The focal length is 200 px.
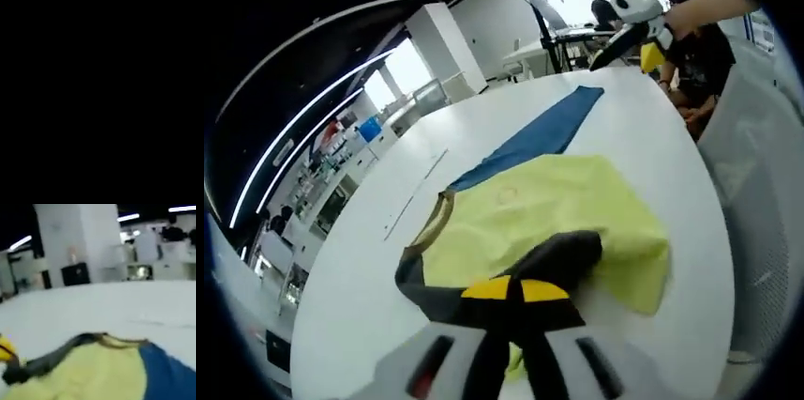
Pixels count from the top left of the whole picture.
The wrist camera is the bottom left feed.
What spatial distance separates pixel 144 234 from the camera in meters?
2.521

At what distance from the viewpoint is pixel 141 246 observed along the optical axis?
8.488 ft

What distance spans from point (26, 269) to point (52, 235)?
9.645 ft

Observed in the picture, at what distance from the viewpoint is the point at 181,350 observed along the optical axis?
0.392 metres

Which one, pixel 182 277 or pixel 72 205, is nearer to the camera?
pixel 182 277

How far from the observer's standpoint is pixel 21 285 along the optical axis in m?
5.922

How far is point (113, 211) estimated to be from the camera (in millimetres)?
3469

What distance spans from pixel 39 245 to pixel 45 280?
2.300 feet

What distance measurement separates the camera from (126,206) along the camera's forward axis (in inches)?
215.39

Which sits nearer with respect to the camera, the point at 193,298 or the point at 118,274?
the point at 193,298

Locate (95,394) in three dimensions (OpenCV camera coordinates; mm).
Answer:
(-6, 153, 305)

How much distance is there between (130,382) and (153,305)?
457mm

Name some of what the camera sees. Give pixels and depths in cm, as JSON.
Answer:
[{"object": "garment", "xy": [82, 398], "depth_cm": 30.3}]

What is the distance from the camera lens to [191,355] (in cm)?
36.2

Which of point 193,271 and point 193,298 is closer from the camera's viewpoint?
point 193,298

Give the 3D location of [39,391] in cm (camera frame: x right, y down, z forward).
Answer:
(-10.4, 14.8, 30.9)

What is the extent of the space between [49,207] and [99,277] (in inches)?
62.29

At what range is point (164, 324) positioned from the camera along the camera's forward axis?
0.542 metres
